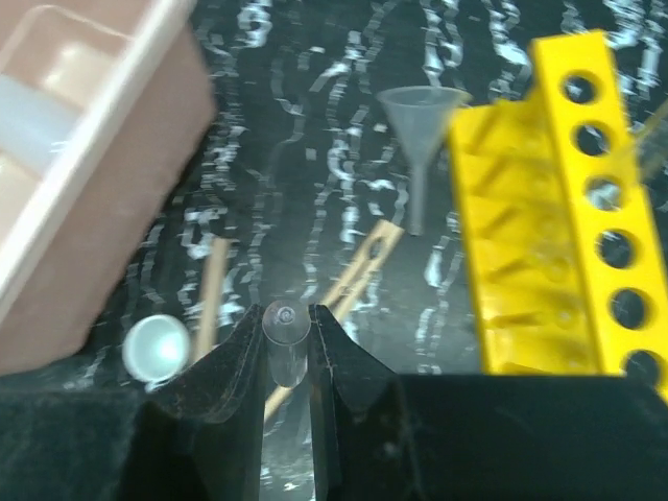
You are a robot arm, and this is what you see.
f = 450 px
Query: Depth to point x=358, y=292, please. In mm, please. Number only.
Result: 339
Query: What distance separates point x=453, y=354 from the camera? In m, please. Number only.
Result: 0.33
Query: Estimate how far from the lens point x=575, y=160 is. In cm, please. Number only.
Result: 26
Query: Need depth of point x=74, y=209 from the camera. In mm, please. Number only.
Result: 245
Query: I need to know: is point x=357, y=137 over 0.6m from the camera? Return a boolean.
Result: False
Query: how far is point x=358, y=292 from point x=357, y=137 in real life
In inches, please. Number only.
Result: 5
